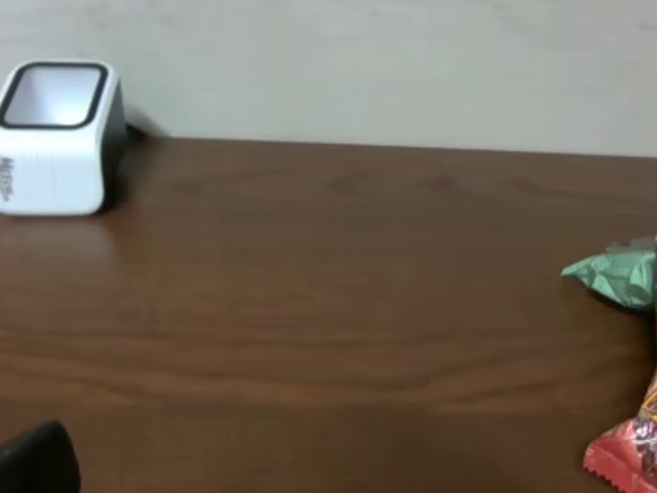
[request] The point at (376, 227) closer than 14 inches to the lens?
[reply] no
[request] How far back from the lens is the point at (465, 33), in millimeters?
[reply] 531 millimeters
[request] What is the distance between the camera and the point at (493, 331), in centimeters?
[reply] 37.3 centimeters
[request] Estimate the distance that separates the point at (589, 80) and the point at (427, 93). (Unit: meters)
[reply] 0.152 meters
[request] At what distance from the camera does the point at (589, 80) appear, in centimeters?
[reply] 55.2 centimeters
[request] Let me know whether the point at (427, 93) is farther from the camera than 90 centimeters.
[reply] no
